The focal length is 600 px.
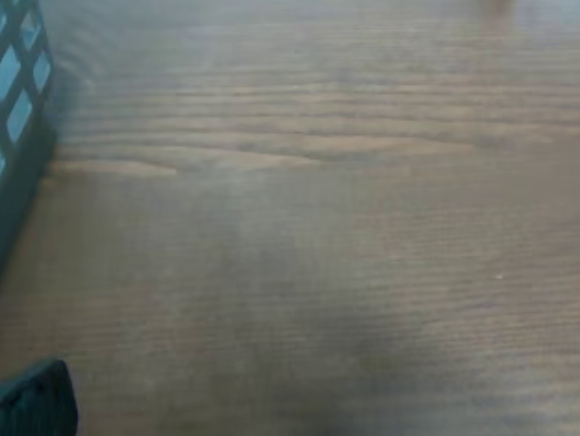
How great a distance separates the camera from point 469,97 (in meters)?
0.345

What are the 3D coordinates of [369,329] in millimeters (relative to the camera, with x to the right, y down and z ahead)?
(34, 46, 252)

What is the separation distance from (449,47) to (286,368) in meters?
0.243

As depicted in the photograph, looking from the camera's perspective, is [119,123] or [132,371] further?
[119,123]

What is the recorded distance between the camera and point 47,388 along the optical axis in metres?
0.099

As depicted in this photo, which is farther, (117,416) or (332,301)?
(332,301)

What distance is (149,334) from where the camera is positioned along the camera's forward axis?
25.8cm

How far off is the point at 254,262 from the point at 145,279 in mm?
48

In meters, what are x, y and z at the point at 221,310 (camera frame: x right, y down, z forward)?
(-0.028, 0.039, 0.262)

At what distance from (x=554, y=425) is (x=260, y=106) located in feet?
0.735

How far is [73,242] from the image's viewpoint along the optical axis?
11.47 inches

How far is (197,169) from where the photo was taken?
31.8 centimetres

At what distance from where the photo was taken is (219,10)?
0.418 m

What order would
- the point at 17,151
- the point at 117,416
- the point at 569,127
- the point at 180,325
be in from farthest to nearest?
the point at 569,127, the point at 17,151, the point at 180,325, the point at 117,416

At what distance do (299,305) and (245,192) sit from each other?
72 mm

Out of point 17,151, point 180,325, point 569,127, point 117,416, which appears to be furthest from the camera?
point 569,127

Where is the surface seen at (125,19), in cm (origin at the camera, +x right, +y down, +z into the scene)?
(-11.1, -13.5, 41.5)

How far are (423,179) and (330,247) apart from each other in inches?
2.54

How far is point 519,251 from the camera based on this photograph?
0.894ft

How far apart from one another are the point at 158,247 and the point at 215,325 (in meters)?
0.051

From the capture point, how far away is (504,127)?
0.327 meters

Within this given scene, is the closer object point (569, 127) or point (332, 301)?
point (332, 301)

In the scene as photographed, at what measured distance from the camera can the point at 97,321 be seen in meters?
0.263
